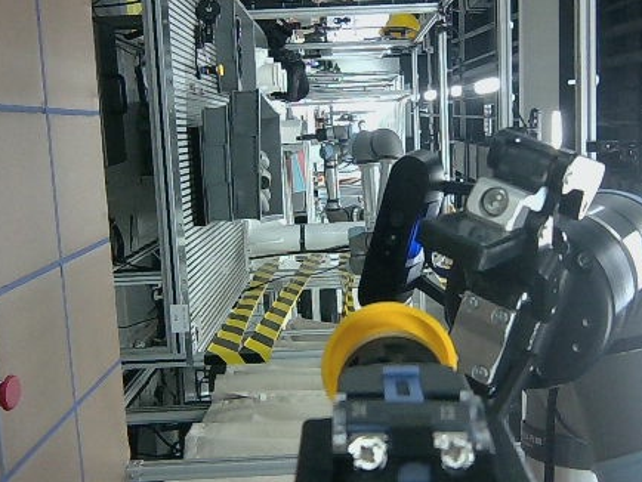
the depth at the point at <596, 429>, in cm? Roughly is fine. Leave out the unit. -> 40
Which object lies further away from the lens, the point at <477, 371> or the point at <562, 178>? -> point at <477, 371>
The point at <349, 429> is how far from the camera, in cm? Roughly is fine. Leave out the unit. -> 13
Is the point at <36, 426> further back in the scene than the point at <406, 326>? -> yep
